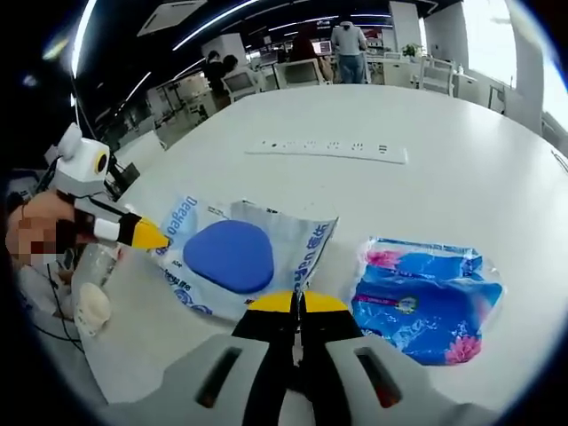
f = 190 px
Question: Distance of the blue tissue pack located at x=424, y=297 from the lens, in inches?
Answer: I'd say 4.0 in.

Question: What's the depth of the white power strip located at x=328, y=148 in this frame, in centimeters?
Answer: Close to 30.1 cm.

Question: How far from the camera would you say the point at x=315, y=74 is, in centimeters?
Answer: Looks like 160.5 cm.

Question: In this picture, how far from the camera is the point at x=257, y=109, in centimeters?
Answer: Its depth is about 59.6 cm.

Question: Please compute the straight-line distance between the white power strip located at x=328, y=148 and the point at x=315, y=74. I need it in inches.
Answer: About 72.7 in.

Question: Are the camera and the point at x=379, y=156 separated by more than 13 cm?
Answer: yes

